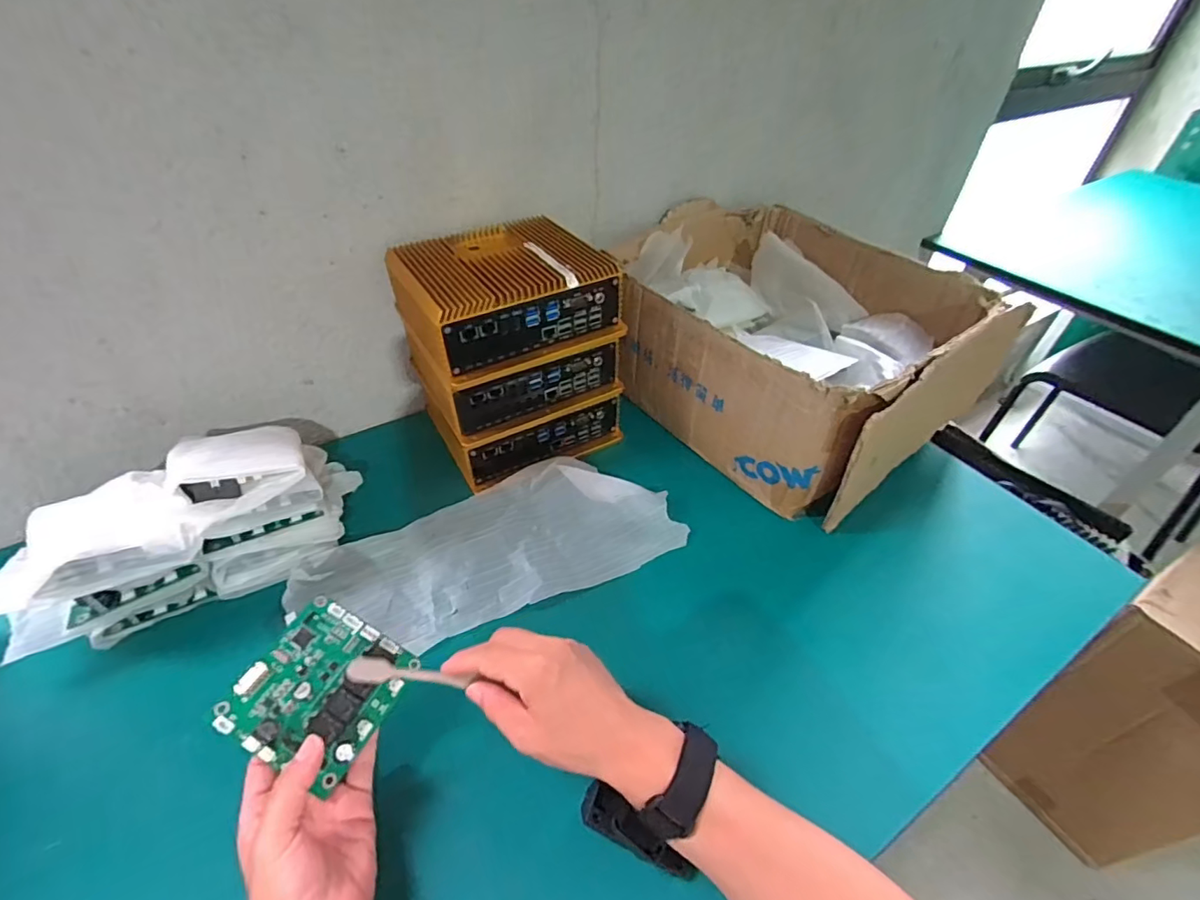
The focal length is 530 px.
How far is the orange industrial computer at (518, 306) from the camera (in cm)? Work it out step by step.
Edge pixels: (401, 320), (618, 262)
Physical span ≈ 22.8 cm
Span in pixels = √((618 - 401)² + (320 - 262)²) = 225 px
Depth = focal length × physical span / span in pixels = 530 × 22.8 / 225 = 53.7 cm
